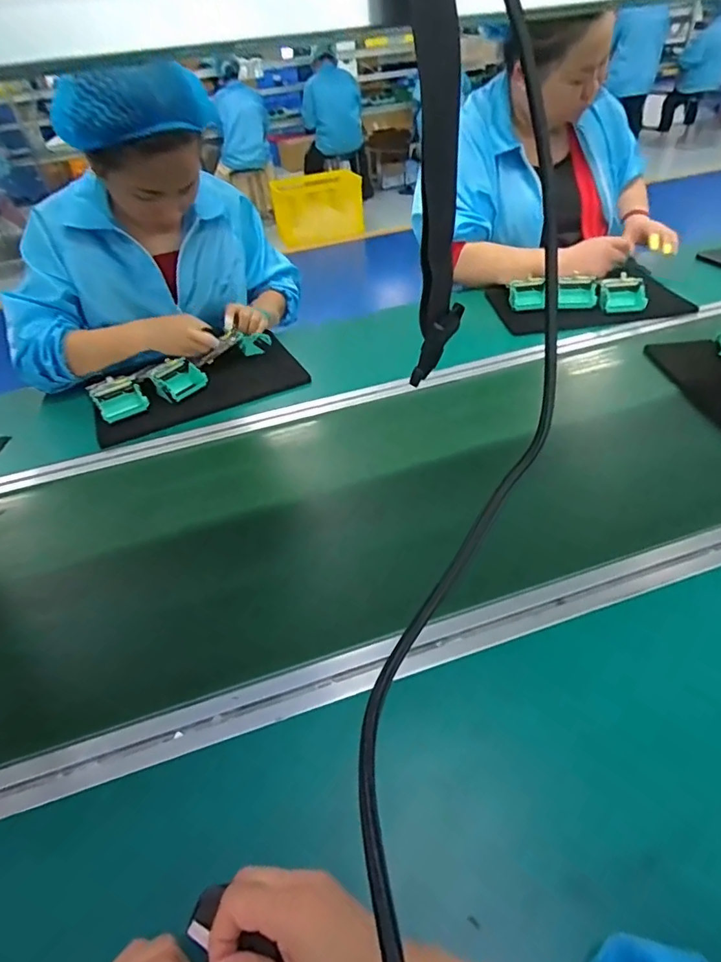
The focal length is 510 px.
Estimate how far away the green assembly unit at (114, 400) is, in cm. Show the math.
Edges: (95, 408), (140, 387)
Actual span ≈ 7.9 cm
Span in the image = √((140 − 95)² + (408 − 387)²) = 50 px
Depth = focal length × actual span ÷ span in the image = 510 × 7.9 ÷ 50 = 80.6 cm
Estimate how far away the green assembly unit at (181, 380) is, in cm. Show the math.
Edges: (156, 392), (198, 367)
Actual span ≈ 8.0 cm
Span in the image = √((198 − 156)² + (392 − 367)²) = 49 px
Depth = focal length × actual span ÷ span in the image = 510 × 8.0 ÷ 49 = 83.3 cm
